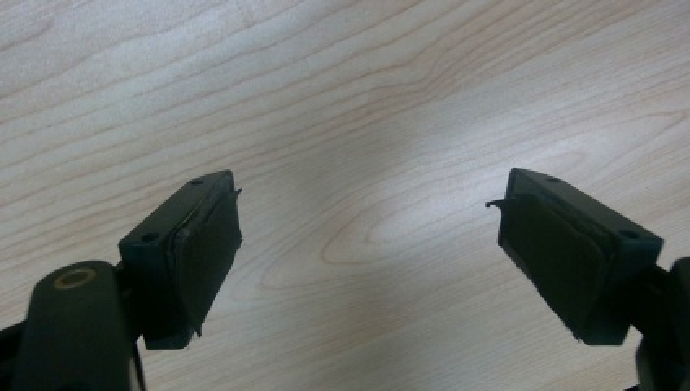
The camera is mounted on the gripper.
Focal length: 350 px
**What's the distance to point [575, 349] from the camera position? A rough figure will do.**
I'd say 18 centimeters.

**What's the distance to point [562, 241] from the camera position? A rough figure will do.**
I'd say 8 centimeters.

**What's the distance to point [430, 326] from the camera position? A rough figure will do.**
I'd say 17 centimeters.

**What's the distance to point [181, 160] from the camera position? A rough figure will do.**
I'd say 15 centimeters.

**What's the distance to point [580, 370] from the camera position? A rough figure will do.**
I'd say 18 centimeters.

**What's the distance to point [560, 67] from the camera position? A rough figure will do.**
I'd say 15 centimeters.

